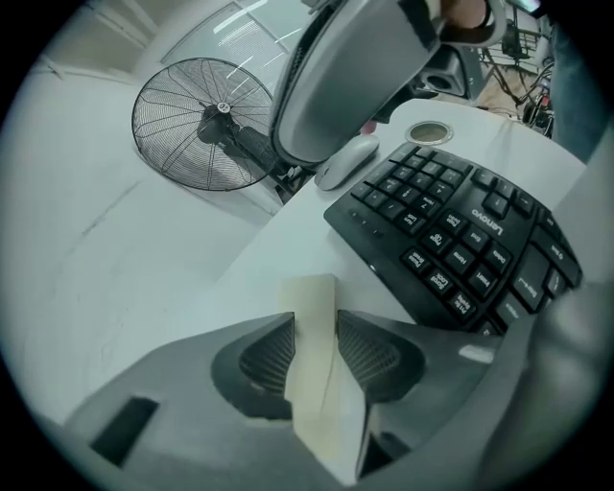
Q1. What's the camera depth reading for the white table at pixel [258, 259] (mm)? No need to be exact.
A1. About 232 mm.

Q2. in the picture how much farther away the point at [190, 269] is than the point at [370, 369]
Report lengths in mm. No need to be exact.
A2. Something like 205 mm.

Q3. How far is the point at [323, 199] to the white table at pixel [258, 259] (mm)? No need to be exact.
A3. The distance is about 141 mm.

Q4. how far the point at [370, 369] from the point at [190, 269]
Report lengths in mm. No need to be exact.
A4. ~383 mm

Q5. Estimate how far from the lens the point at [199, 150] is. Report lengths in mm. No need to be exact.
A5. Approximately 485 mm.

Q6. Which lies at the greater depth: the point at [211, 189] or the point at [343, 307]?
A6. The point at [211, 189] is more distant.

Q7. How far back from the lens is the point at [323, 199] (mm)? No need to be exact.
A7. I'd say 194 mm.

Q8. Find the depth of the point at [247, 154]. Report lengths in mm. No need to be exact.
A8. 697 mm, roughly.

